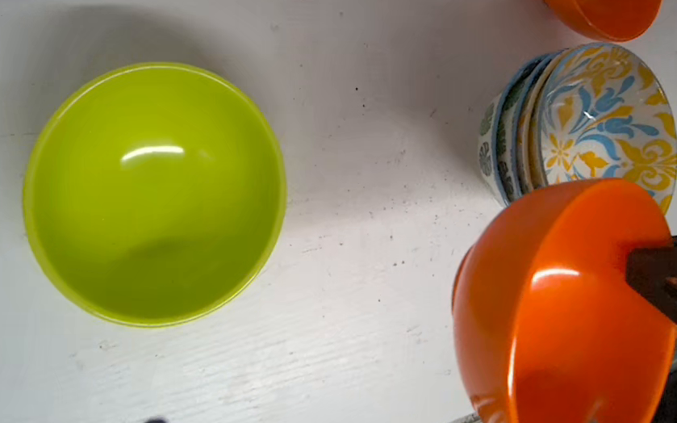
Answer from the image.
Question: What distance separates the surface at (355, 341) from the camera, in cm? Roughly is fine. Digits only.
Answer: 36

Question: In this picture, how far from the camera is the surface at (576, 85), in cm? Roughly is fine. Digits only.
Answer: 32

Question: Determine whether the surface at (527, 210) is positioned at a distance of less than 12cm from the camera.
Answer: no

Question: What depth would a depth sensor at the camera report for the surface at (221, 316), in cm? Roughly is fine. Digits only.
Answer: 33

Question: Compute the depth of the surface at (134, 230) in camera coordinates. (Unit: cm) Roughly is fine. Digits only.
Answer: 29

Question: What's the camera depth reading for the surface at (182, 152), in cm? Roughly is fine. Digits only.
Answer: 29

Question: For this image, determine the depth of the surface at (587, 81). (Unit: cm) Roughly is fine. Digits only.
Answer: 32

Question: How far is the surface at (221, 316) away from the surface at (182, 152), in cm? Roughly is fine. Digits only.
Answer: 9

